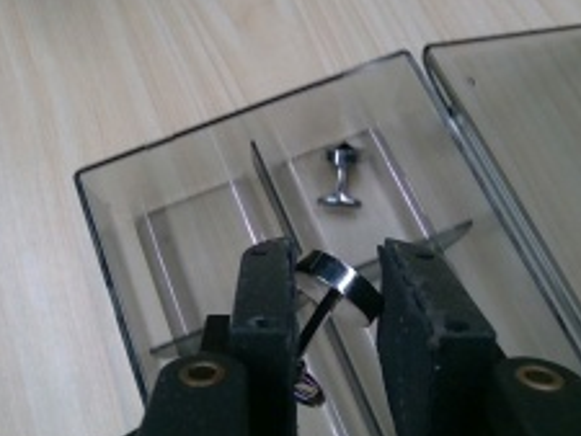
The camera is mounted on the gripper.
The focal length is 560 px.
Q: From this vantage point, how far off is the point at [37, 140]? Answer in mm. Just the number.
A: 244
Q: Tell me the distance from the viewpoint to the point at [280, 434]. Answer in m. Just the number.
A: 0.074
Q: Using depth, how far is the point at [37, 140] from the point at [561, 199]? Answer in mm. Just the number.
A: 221
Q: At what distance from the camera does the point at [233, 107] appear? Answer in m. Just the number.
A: 0.248
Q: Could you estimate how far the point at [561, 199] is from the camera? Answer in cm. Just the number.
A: 22.7
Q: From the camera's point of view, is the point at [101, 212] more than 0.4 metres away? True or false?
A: False
